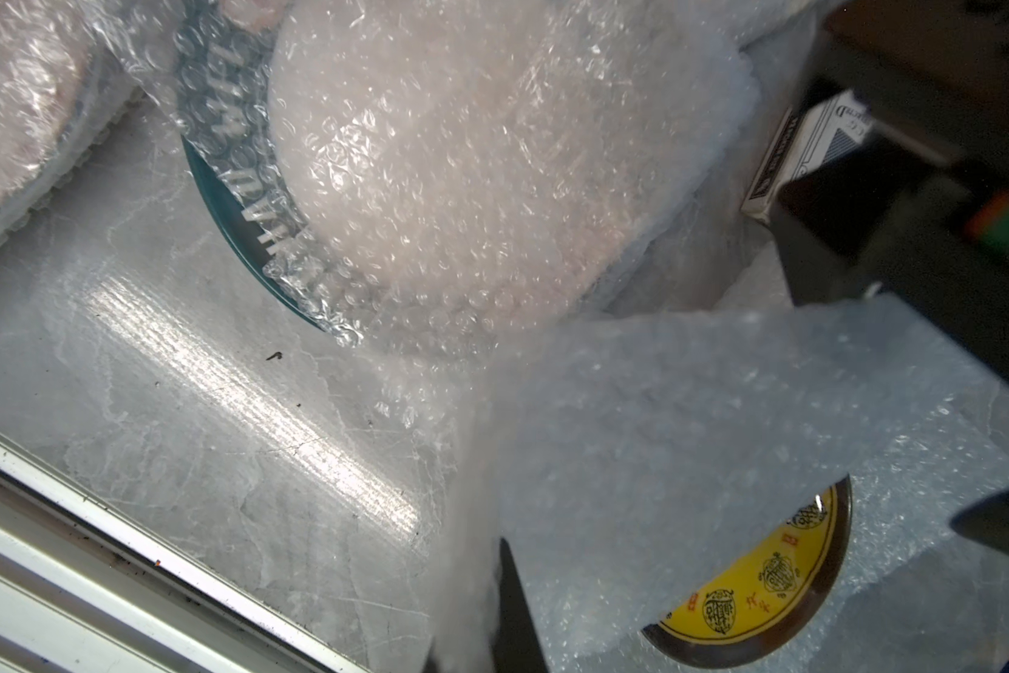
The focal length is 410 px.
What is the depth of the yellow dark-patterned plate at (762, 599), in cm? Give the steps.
Real span: about 12.7 cm
Edges: (681, 661), (849, 531)
Apparent span = sqrt((849 - 681)^2 + (661 - 531)^2) = 212 px
Distance from the camera = focal length * real span / apparent span = 410 * 12.7 / 212 = 24.6 cm
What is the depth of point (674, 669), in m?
0.25
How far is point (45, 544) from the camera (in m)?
0.18
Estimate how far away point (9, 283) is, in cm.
17.1
